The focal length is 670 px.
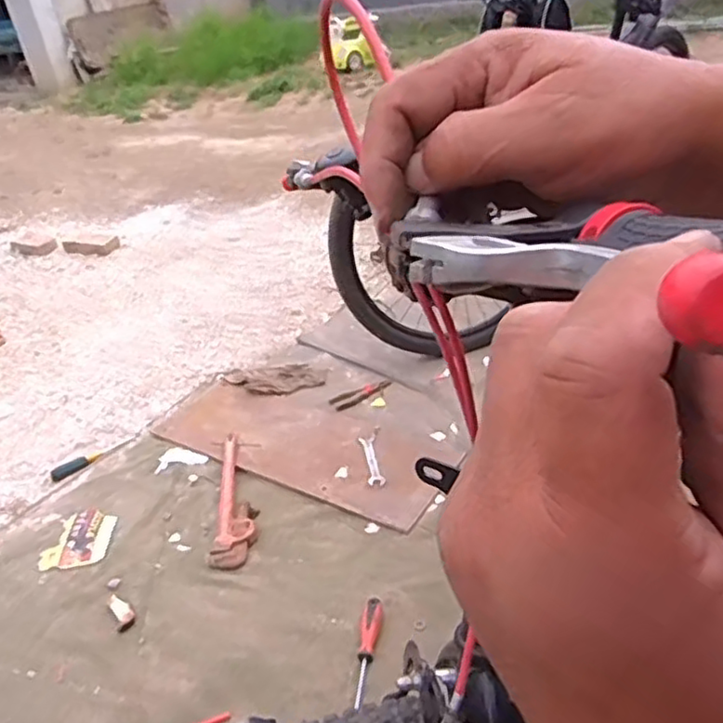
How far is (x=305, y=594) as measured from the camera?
1193 mm

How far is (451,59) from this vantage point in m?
0.235

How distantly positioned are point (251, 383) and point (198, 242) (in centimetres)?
128.9

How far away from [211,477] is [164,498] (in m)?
0.111

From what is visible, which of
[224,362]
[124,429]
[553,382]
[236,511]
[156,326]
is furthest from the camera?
[156,326]

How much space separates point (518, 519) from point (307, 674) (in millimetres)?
1036

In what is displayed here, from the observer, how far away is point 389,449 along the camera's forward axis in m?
1.477

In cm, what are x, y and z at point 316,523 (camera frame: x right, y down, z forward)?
(-9.0, 32.5, 133.3)

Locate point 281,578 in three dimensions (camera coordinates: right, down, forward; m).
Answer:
(-0.148, 0.399, 1.223)

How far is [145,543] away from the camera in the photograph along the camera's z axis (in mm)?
1334

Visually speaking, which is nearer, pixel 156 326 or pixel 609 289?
pixel 609 289

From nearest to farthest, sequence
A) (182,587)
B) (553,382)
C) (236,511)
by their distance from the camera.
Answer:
(553,382) → (182,587) → (236,511)

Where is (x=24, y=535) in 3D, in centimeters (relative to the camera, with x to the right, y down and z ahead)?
(-71.3, 36.9, 140.7)

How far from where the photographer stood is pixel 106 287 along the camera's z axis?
2.562 meters

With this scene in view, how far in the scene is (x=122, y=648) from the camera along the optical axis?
1133 mm

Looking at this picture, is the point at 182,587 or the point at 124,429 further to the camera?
the point at 124,429

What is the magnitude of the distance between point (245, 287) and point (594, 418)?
235.1 cm

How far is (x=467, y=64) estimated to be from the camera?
0.769ft

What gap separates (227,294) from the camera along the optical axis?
237.5cm

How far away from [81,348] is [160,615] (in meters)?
1.199

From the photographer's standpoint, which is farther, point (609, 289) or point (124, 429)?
point (124, 429)

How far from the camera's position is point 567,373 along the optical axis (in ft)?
0.391

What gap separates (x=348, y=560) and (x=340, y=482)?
0.675 ft
